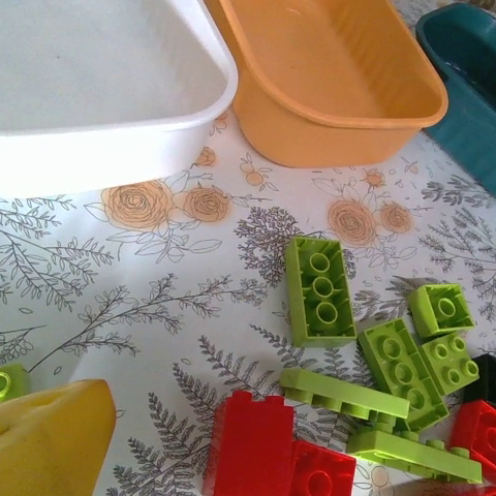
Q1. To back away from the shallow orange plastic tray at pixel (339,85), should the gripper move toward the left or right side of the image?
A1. left

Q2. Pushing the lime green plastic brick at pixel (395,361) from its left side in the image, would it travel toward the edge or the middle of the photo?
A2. the edge

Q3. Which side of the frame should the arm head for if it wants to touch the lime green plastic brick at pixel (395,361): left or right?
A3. right

